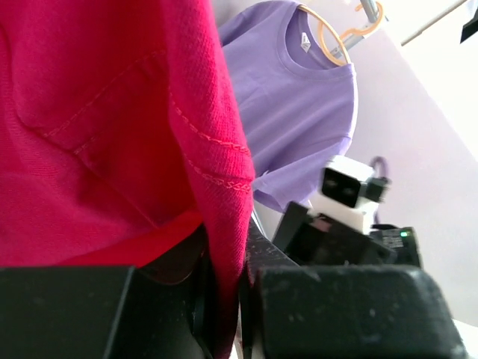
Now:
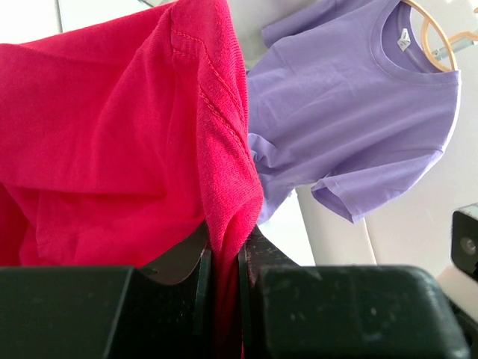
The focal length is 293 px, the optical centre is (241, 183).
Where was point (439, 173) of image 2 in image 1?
[369, 156]
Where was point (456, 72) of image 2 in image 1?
[349, 65]
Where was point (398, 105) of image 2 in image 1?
[307, 101]
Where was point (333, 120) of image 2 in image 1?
[257, 125]
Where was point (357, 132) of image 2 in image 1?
[278, 132]
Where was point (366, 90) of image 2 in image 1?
[279, 93]
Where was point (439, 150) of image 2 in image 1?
[346, 137]
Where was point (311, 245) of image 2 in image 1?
hidden
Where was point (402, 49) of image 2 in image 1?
[306, 51]
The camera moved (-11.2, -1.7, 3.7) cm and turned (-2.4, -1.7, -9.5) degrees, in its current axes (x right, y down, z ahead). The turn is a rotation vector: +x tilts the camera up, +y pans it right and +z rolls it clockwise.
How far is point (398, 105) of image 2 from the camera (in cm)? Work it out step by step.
Same point in image 1: (307, 101)
Lens distortion: small
With the camera's turn undone = (307, 101) rotated by (2.4, 1.7, 9.5) degrees = (331, 100)
Parallax in x = 331 − 398 = -67 px
Pixels from centre = 331 − 241 = 90 px
Depth = (focal length × move right − pixels from centre × move ahead) / parallax = (293 × (-11.2) − 90 × 3.7) / (-67) = (-3281.6 − 333) / (-67) = -3614.6 / (-67) = 53.9 cm
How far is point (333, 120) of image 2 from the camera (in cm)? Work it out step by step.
Same point in image 1: (257, 125)
Lens distortion: small
With the camera's turn undone = (257, 125) rotated by (2.4, 1.7, 9.5) degrees = (276, 116)
Parallax in x = 276 − 333 = -57 px
Pixels from centre = 276 − 241 = 35 px
Depth = (focal length × move right − pixels from centre × move ahead) / parallax = (293 × (-11.2) − 35 × 3.7) / (-57) = (-3281.6 − 129.5) / (-57) = -3411.1 / (-57) = 59.8 cm
